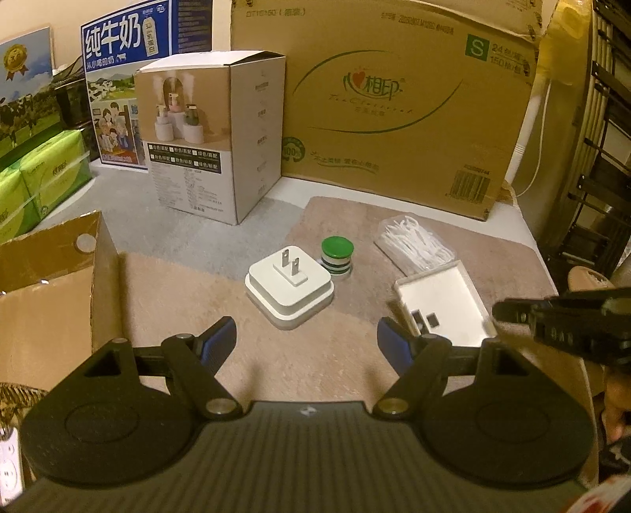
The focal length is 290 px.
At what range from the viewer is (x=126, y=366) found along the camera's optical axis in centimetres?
6.9

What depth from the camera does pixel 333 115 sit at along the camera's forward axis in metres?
0.348

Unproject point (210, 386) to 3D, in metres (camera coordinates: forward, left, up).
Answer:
(0.067, 0.025, -0.035)

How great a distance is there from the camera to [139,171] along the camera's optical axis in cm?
41.5

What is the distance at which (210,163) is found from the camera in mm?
284

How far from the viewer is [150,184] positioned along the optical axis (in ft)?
1.273

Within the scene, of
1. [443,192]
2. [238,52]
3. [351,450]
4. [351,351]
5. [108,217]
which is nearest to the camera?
[351,450]

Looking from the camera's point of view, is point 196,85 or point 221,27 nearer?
point 196,85

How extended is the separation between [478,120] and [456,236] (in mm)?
154

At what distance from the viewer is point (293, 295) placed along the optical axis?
22.9cm

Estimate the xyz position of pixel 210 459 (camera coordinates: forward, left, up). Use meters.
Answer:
(0.043, 0.018, -0.039)

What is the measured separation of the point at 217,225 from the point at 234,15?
280 millimetres

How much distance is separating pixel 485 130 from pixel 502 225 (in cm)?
15.7

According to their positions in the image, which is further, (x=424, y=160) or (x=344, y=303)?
(x=424, y=160)

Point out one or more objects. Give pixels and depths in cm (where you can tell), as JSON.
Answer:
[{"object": "white plug adapter", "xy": [290, 286], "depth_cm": 23.5}, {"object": "open cardboard box", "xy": [51, 284]}, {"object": "small green-capped jar", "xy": [336, 257], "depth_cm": 26.3}, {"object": "white product box", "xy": [213, 134], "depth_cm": 26.1}, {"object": "brown mat", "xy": [178, 300], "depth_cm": 24.6}, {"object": "large brown carton", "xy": [394, 99], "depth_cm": 31.1}]

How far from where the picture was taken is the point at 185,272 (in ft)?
0.893

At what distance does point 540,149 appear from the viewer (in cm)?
60.6

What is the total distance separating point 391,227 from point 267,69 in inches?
8.80
